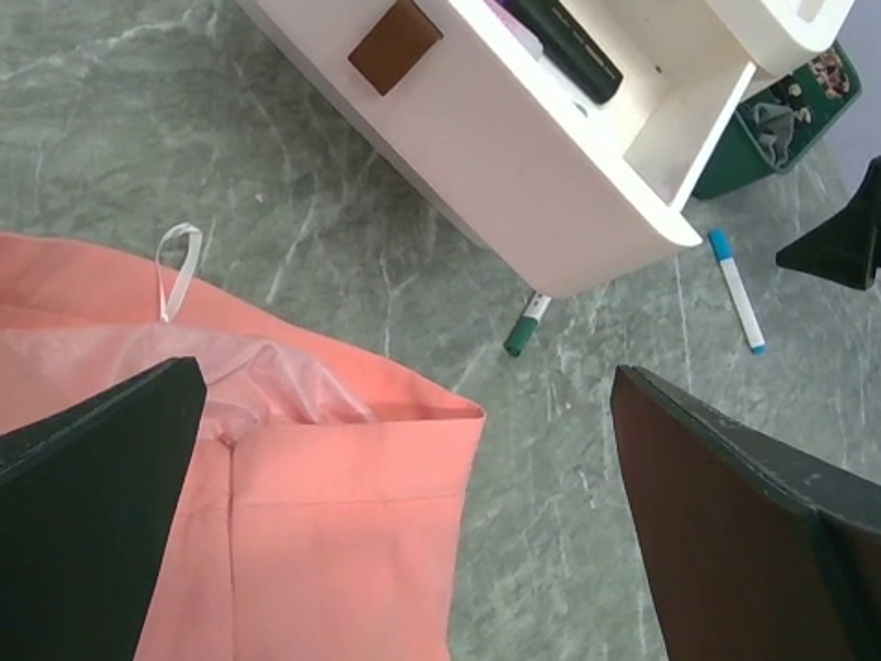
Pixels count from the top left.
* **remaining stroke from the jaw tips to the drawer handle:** 15.7 cm
